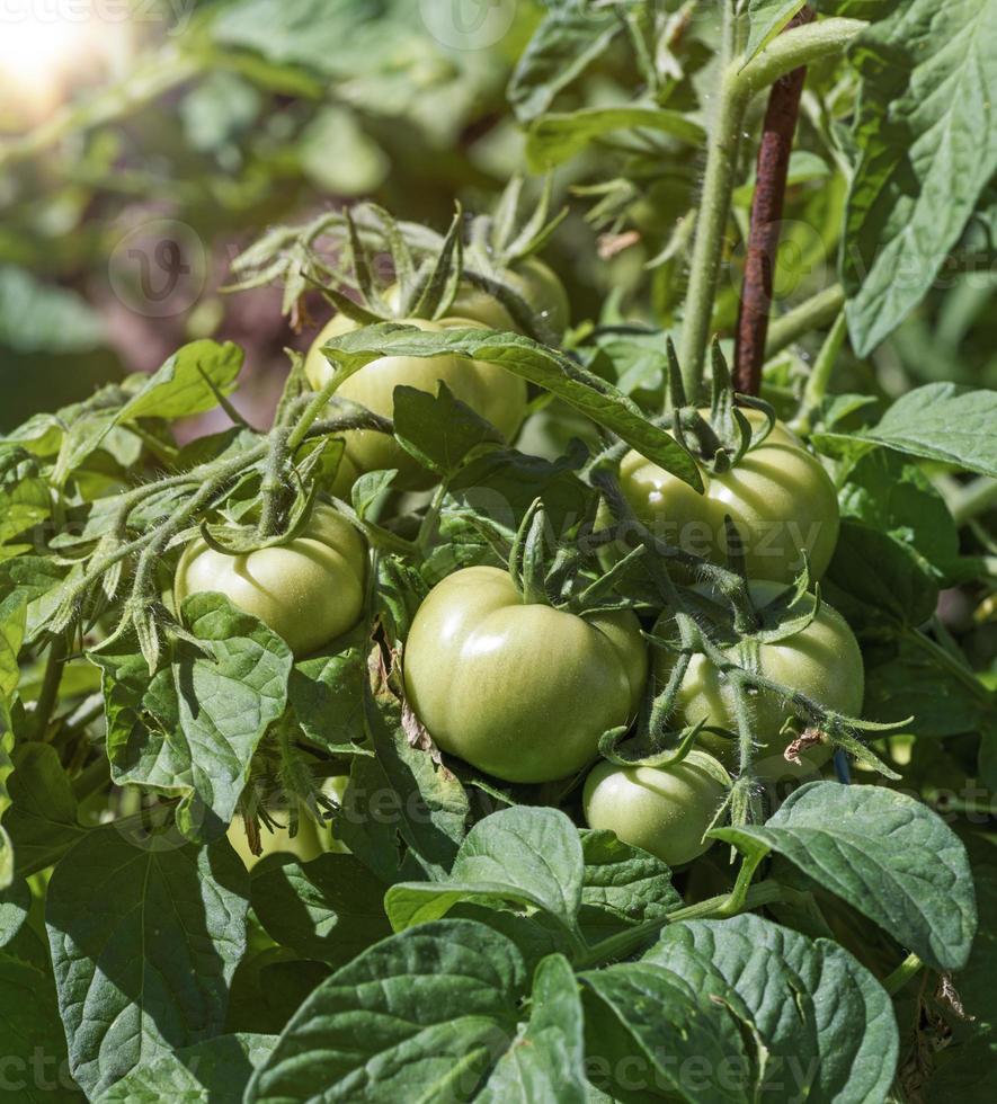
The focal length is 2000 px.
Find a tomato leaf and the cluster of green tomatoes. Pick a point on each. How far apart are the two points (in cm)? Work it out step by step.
Tomato leaf: at (530, 370), depth ≈ 52.9 cm
Cluster of green tomatoes: at (548, 652), depth ≈ 52.7 cm
Offset across the image ≈ 7.5 cm
Depth offset = 52.9 − 52.7 = 0.2 cm
Distance = √(offset across the image² + depth offset²) = √(7.5² + 0.2²) = 7.5 cm
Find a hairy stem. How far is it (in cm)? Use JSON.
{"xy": [727, 167], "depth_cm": 64.3}
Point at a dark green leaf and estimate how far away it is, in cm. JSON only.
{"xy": [143, 949], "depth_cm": 53.9}
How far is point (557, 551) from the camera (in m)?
0.550
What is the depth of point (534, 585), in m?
0.541
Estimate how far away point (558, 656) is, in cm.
52.7
